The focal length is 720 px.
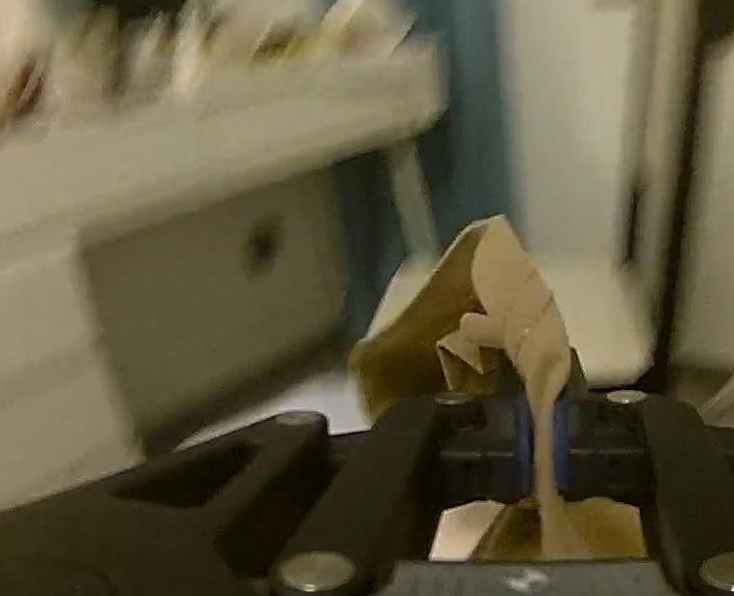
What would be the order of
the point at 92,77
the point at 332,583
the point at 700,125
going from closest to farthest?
the point at 332,583 < the point at 700,125 < the point at 92,77

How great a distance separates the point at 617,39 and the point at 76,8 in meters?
1.10

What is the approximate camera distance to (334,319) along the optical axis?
6.618 feet

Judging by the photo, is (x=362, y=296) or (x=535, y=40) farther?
(x=362, y=296)

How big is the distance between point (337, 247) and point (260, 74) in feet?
2.82

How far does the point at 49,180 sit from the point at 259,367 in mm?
977

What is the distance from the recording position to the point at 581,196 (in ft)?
5.25

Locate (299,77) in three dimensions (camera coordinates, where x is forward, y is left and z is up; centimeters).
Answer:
(122.8, 12.8, 38.2)

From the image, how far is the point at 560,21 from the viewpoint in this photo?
4.829ft

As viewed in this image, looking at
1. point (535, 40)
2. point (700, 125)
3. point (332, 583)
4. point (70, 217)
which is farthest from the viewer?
point (535, 40)

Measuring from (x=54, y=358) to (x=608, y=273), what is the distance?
86.8cm

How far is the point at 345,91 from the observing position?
131.8 centimetres

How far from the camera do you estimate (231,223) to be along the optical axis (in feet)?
5.43

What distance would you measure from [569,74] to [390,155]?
0.45m

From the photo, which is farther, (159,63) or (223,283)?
(223,283)

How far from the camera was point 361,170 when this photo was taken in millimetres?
1840

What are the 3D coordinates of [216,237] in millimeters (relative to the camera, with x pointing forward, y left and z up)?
(1627, 348, 130)

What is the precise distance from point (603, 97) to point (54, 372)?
48.12 inches

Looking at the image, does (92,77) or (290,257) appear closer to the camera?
(92,77)

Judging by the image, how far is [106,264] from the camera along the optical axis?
1403 mm

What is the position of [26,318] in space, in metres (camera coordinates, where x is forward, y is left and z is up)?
(0.919, 0.475, -0.042)

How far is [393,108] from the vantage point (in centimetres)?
142.7

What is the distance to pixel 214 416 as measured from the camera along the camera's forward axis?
5.632 ft
